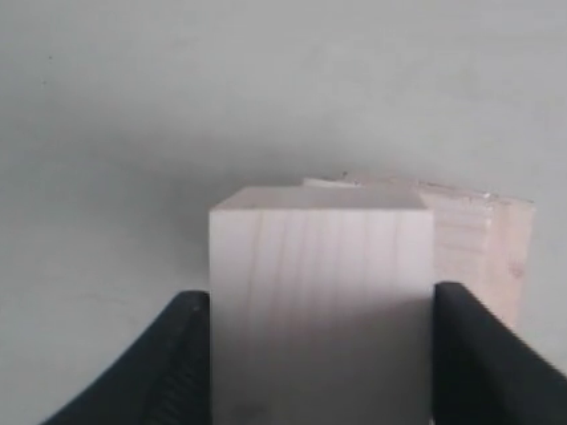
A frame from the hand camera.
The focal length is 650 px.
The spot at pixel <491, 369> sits 3.4 inches from the camera.
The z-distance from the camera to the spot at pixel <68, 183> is 16.0 inches.
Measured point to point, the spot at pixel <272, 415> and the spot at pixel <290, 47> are 11.2 inches apart.
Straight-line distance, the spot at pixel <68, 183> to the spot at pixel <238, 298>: 12.6 inches.
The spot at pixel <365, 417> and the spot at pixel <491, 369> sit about 1.3 inches from each other.
